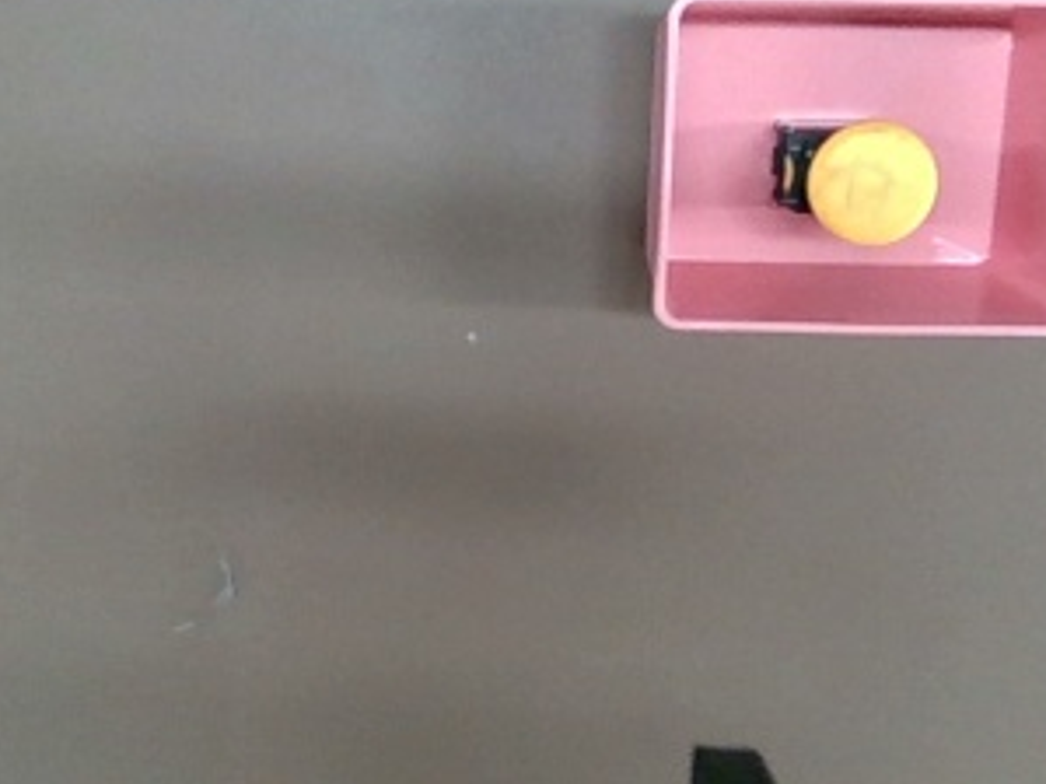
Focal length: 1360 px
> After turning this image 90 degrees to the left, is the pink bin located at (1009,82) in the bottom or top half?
Top
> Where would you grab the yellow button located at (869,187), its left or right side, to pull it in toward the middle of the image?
Left
